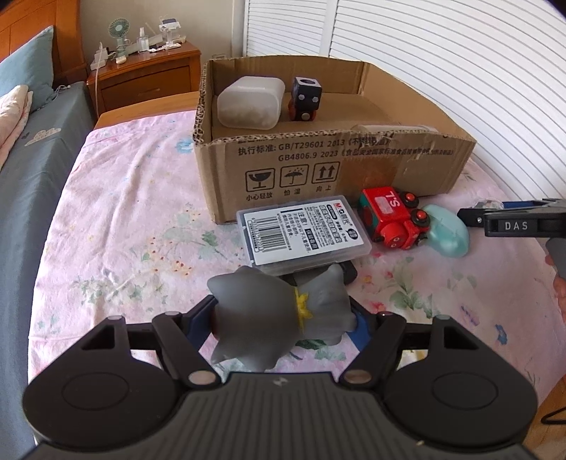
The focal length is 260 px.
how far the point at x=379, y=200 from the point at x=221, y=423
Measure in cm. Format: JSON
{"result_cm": 19.1}
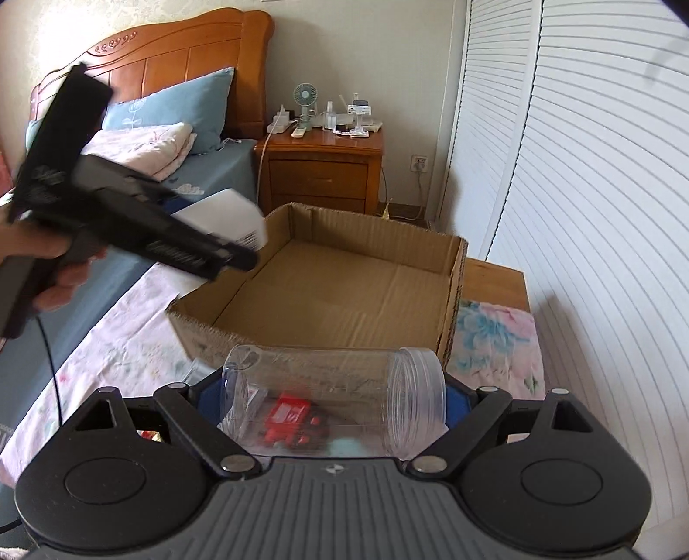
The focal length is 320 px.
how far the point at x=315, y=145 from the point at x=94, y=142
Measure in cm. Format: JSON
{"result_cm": 91.4}
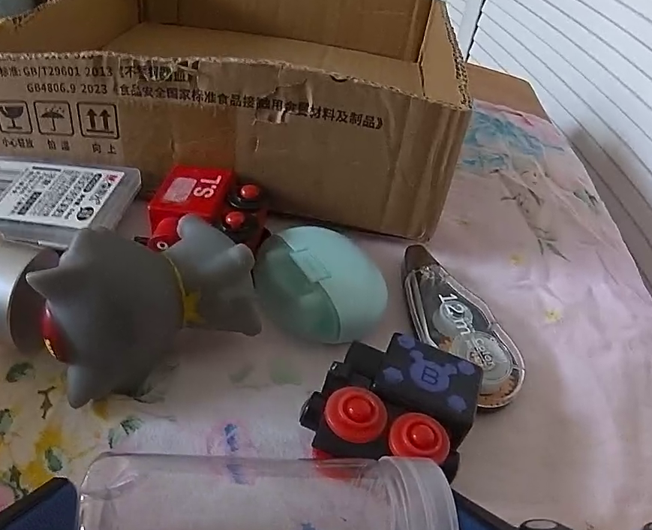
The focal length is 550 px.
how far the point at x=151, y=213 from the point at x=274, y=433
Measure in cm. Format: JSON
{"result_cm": 10.6}
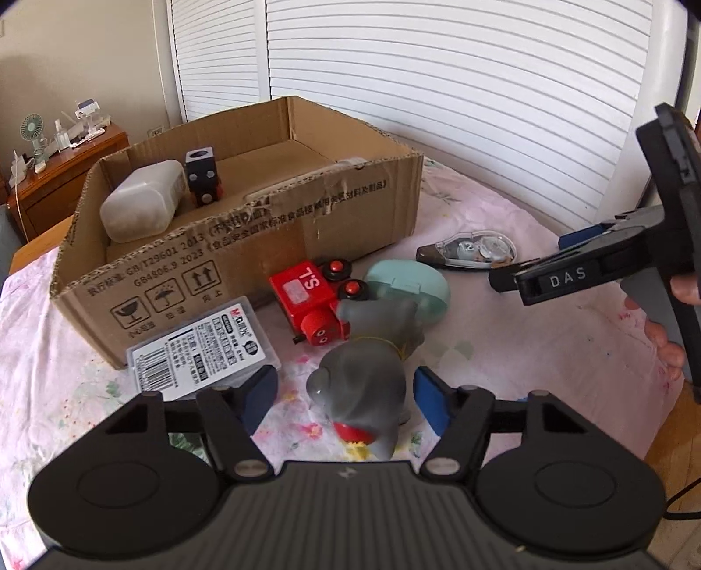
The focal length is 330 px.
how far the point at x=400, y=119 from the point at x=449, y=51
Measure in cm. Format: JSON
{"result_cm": 15.9}
